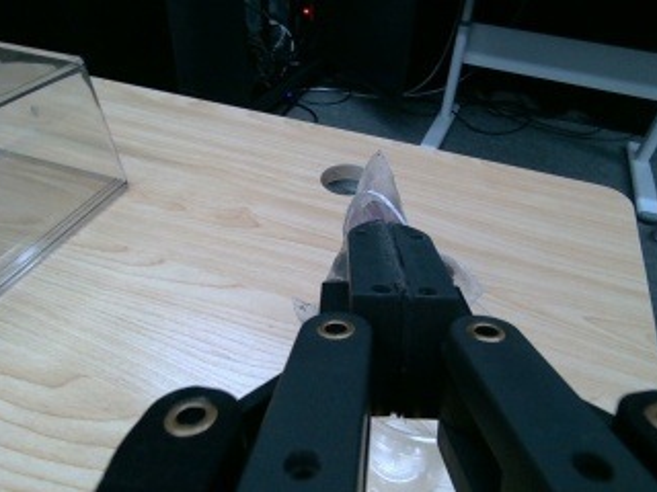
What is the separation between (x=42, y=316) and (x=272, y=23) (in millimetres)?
1655

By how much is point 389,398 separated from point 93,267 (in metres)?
0.302

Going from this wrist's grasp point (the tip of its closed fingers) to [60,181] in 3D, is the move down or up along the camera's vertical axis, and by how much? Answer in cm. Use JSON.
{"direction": "up", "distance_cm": 5.3}

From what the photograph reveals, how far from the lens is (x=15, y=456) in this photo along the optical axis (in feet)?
0.758

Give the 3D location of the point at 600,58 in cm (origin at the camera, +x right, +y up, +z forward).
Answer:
(93.2, 64.4, 147.6)

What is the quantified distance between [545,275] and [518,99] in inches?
75.35

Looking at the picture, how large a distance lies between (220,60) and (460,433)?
5.271ft

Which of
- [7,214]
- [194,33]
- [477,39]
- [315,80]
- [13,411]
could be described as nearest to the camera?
[13,411]

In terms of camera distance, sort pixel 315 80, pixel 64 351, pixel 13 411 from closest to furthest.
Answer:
1. pixel 13 411
2. pixel 64 351
3. pixel 315 80

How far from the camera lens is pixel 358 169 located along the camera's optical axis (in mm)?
427

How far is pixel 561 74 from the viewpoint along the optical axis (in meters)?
1.550

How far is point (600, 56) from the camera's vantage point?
147.3cm

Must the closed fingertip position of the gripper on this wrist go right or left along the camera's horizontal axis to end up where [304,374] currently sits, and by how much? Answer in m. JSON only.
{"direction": "left", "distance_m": 0.017}

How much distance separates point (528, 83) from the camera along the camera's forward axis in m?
1.950

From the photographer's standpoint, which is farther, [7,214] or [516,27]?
[516,27]

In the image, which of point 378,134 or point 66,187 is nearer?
point 66,187

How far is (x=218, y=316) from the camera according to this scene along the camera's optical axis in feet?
0.969

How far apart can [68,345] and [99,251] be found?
0.277 ft

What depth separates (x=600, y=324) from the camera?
0.955ft

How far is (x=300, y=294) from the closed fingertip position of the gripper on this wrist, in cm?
20.2

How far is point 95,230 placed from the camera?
1.168 ft

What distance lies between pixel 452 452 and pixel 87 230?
355 mm

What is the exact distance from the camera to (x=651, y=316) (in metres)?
0.297

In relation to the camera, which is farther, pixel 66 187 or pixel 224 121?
pixel 224 121

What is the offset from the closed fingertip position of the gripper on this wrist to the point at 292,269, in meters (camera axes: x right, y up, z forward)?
(-0.040, -0.011, 0.215)

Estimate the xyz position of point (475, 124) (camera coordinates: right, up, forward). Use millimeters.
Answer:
(603, 501, 1800)

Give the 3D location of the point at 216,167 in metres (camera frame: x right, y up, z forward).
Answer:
(-0.104, 0.074, 0.423)
